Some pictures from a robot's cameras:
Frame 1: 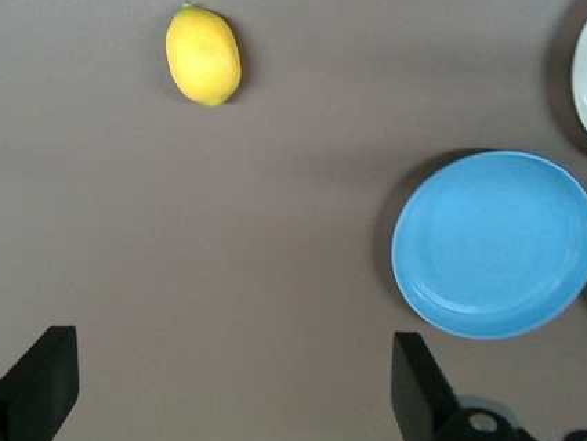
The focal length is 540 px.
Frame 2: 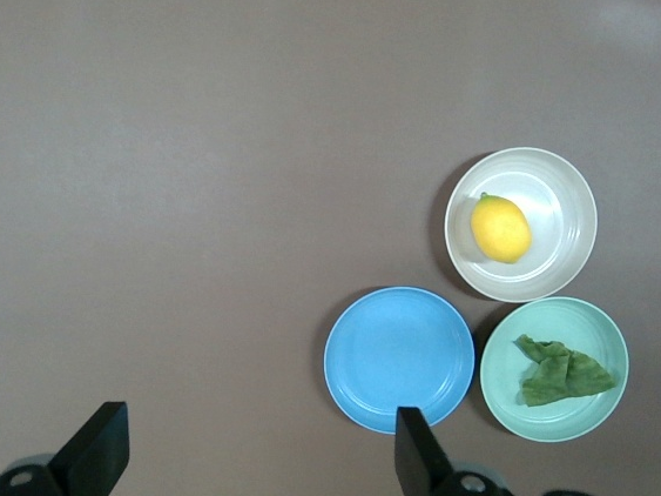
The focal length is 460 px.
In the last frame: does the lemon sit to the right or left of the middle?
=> right
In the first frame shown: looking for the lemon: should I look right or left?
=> left
